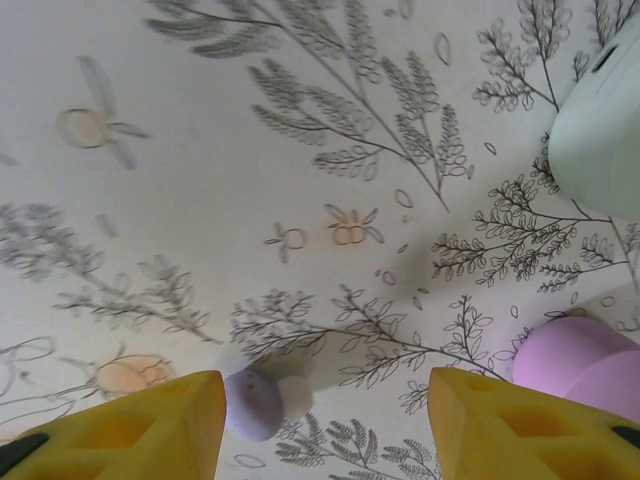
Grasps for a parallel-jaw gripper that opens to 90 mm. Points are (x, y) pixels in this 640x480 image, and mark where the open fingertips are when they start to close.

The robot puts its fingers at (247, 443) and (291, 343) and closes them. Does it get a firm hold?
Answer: Yes

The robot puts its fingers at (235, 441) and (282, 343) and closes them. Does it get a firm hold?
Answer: Yes

